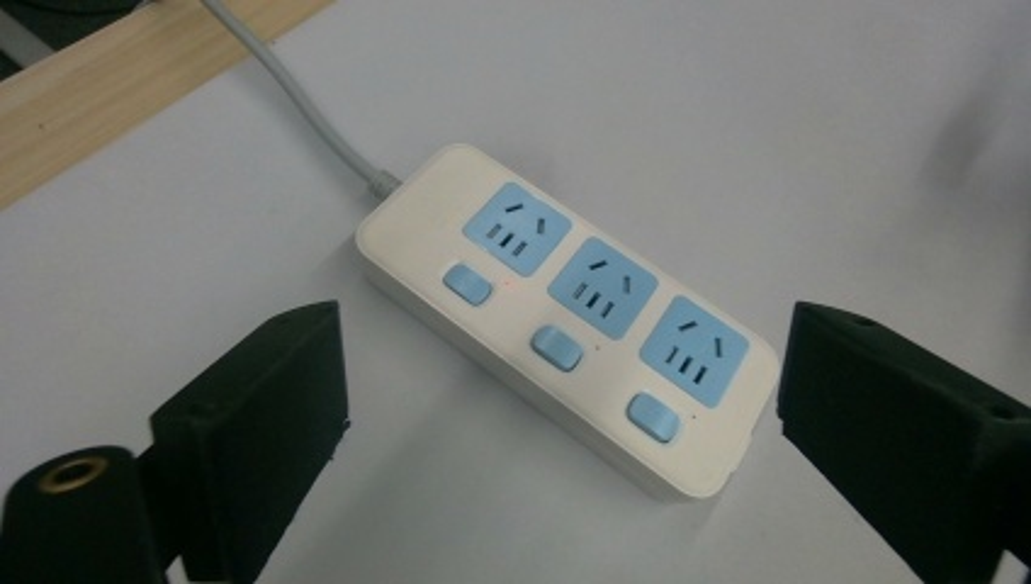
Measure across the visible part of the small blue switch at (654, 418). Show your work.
True size ≈ 1.7 cm
Endpoints: (633, 402), (674, 433)
Apparent size = √((674 - 633)² + (433 - 402)²) = 51 px
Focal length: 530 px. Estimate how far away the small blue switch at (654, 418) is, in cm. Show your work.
Distance from the camera = focal length × true size / apparent size = 530 × 1.7 / 51 = 17.7 cm
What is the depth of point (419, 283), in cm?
20.1
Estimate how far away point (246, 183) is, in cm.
24.4
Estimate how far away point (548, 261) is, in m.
0.210
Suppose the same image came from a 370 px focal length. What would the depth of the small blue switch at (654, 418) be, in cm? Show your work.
Distance from the camera = focal length × true size / apparent size = 370 × 1.7 / 51 = 12.3 cm
